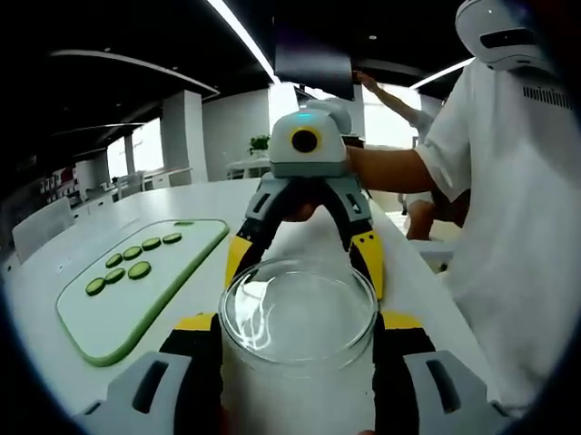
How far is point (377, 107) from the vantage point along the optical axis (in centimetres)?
394.8

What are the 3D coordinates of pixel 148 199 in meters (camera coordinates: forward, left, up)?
(0.589, 0.583, 0.085)

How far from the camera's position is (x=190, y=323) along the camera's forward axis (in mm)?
82

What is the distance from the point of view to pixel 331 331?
4.10 inches

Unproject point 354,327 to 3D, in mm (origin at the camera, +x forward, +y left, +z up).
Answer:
(104, -37, -67)

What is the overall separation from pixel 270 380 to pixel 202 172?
4.861 m

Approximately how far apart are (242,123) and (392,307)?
5.294 meters

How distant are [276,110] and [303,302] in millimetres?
5048

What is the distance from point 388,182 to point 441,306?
8.47 inches

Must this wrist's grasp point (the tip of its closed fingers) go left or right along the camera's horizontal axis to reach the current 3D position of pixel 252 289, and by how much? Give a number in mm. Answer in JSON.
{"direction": "left", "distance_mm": 31}

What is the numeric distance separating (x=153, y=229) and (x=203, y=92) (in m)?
5.210

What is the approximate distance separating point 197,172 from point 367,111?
14.478ft

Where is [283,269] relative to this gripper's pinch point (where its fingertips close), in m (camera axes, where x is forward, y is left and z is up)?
(0.035, 0.008, 0.010)

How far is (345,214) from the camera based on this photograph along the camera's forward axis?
0.556 ft

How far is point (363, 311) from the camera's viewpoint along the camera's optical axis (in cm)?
11.5

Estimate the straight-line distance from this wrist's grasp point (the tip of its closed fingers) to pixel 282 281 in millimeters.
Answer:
28

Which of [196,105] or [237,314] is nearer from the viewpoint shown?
[237,314]

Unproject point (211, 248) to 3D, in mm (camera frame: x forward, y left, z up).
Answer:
(226, 107, -35)

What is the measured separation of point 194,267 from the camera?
0.185m

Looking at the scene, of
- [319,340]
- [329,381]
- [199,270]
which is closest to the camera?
[329,381]

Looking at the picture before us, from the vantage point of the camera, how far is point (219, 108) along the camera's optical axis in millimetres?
4340

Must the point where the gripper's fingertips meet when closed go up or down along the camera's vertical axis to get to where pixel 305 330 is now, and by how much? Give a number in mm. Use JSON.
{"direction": "down", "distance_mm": 18}

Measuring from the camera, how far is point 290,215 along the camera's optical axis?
21.8cm

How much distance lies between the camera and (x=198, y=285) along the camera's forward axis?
0.160 metres

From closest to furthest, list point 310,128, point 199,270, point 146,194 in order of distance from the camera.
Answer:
point 310,128 < point 199,270 < point 146,194

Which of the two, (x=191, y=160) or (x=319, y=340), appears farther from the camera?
(x=191, y=160)
